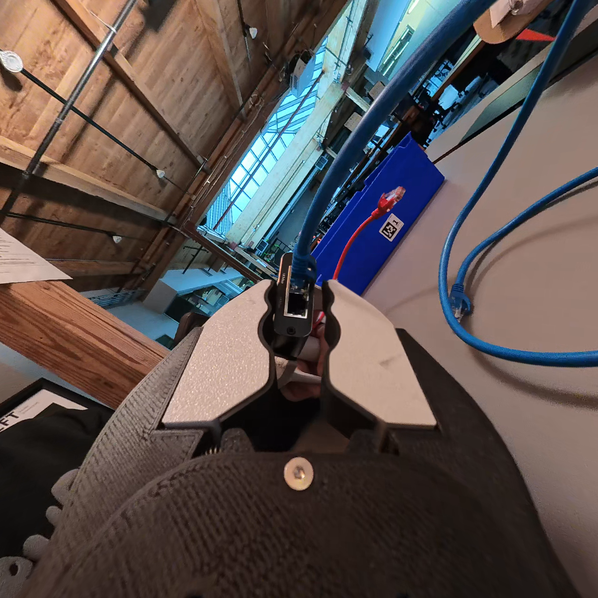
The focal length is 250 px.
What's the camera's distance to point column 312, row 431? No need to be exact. 29 centimeters
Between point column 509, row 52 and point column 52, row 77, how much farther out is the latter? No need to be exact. 36 centimeters
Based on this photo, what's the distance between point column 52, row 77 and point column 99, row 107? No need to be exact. 52 centimeters
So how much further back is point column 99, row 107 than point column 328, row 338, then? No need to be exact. 262 centimeters
